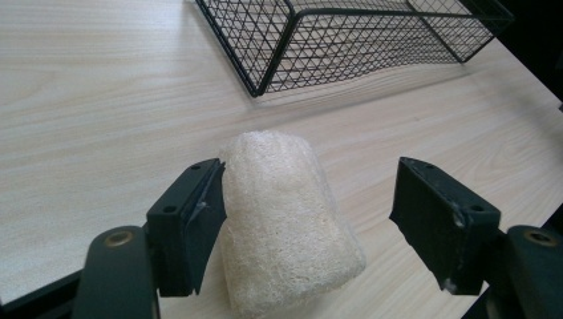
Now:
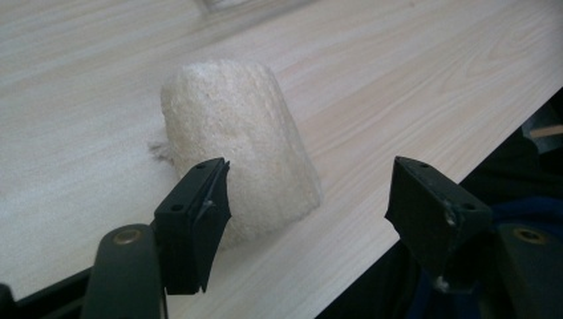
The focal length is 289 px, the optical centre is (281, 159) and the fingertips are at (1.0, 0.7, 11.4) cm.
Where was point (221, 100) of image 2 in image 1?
[275, 160]
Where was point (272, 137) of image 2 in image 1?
[319, 196]
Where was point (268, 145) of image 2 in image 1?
[316, 202]
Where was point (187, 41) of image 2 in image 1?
[234, 128]
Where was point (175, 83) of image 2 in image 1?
[235, 145]
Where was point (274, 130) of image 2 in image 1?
[320, 191]
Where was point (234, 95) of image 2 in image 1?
[286, 158]
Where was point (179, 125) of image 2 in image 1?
[235, 180]
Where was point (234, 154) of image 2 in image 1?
[285, 207]
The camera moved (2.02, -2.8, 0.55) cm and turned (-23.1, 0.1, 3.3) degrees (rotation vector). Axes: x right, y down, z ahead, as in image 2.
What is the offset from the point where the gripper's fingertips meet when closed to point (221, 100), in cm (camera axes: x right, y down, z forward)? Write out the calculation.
In image 1: (275, 160)
Lens distortion: small
Corrected for the turn = (275, 160) rotated by (23.1, -0.1, -3.3) degrees = (270, 37)
Disparity in y = 37 - 100 = -63 px
Pixels from centre = 37 - 159 = -122 px
Depth = (focal length · move down - pixels from centre · move ahead) / disparity = (289 · (-2.8) - (-122) · 0.55) / (-63) = (-809.2 - (-67.1)) / (-63) = -742.1 / (-63) = 11.8 cm
Right of the camera = (x - centre x) · depth / focal length = (221 - 281) · 11.8 / 289 = -2.4 cm
Down from the camera = (y - centre y) · depth / focal length = (100 - 159) · 11.8 / 289 = -2.4 cm
From the fingertips = (right, down, depth) - fingertips = (-2.4, -2.4, 11.8) - (1.0, 0.7, 11.4) = (-3.4, -3.1, 0.4) cm
Between the fingers? no
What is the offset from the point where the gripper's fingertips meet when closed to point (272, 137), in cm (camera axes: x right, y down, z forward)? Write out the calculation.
In image 1: (319, 196)
Lens distortion: small
Corrected for the turn = (319, 196) rotated by (23.1, -0.1, -3.3) degrees = (318, 75)
Disparity in y = 75 - 137 = -62 px
Pixels from centre = 75 - 159 = -84 px
Depth = (focal length · move down - pixels from centre · move ahead) / disparity = (289 · (-2.8) - (-84) · 0.55) / (-62) = (-809.2 - (-46.2)) / (-62) = -763 / (-62) = 12.3 cm
Right of the camera = (x - centre x) · depth / focal length = (272 - 281) · 12.3 / 289 = -0.4 cm
Down from the camera = (y - centre y) · depth / focal length = (137 - 159) · 12.3 / 289 = -0.9 cm
From the fingertips = (right, down, depth) - fingertips = (-0.4, -0.9, 12.3) - (1.0, 0.7, 11.4) = (-1.4, -1.6, 0.9) cm
Between the fingers? maybe
